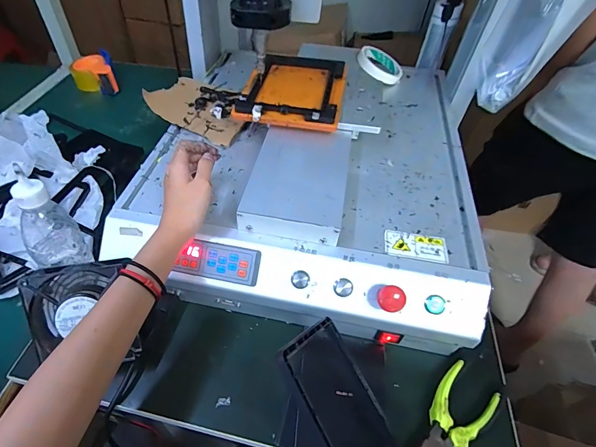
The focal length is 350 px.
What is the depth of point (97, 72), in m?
0.871
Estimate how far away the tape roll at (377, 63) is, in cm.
66.3
